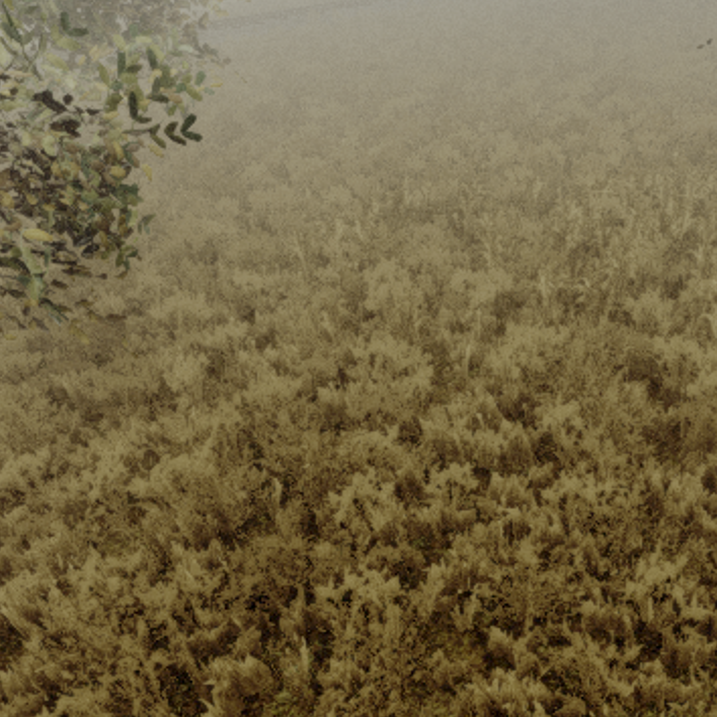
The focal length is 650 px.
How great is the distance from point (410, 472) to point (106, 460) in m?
2.48

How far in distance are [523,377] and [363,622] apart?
10.6 ft

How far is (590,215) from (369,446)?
5219mm

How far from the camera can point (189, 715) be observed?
3.88 meters

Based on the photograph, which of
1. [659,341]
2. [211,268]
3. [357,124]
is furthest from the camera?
[357,124]

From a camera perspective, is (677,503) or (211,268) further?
(211,268)

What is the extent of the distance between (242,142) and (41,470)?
10.7 meters

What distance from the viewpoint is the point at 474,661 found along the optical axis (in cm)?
383

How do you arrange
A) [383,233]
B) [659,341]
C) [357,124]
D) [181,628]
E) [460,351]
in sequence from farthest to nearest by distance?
[357,124], [383,233], [460,351], [659,341], [181,628]

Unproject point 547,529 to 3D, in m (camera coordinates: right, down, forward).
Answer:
(1.37, 1.23, 4.40)

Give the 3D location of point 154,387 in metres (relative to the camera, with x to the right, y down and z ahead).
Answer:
(-1.88, 0.34, 6.63)

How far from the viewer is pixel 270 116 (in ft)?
56.0

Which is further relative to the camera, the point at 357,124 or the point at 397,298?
the point at 357,124

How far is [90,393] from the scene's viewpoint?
256 inches

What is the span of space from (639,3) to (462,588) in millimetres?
33490

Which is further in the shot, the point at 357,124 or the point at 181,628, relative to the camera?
the point at 357,124

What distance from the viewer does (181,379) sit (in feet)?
21.2

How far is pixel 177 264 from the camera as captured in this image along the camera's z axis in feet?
30.4

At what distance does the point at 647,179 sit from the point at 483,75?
34.6ft

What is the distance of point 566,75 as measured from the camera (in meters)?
18.1

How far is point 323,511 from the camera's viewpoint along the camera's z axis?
501 cm

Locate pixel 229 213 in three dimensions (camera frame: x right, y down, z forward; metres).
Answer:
(-1.87, -2.11, 10.99)
